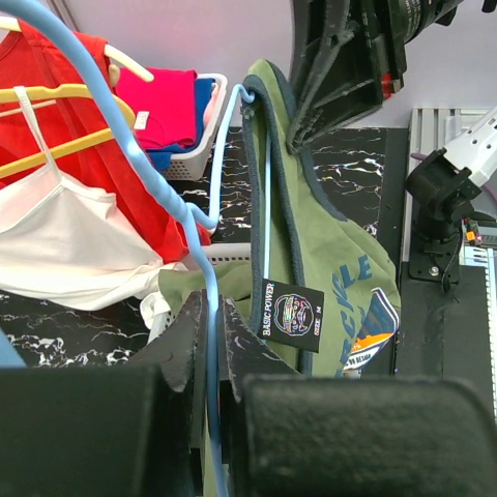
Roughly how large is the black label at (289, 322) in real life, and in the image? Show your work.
Real span ≈ 3.6 cm
Opposite edges: (287, 344), (294, 286)
Span in the image = √((294 − 287)² + (344 − 286)²) = 58 px
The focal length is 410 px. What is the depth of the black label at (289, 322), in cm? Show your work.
Distance from the camera = focal length × real span ÷ span in the image = 410 × 3.6 ÷ 58 = 25.4 cm
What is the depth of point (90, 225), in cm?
50.5
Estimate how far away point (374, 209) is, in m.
0.717
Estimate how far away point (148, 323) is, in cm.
59.0
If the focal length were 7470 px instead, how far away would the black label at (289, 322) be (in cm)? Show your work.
Distance from the camera = focal length × real span ÷ span in the image = 7470 × 3.6 ÷ 58 = 463.7 cm
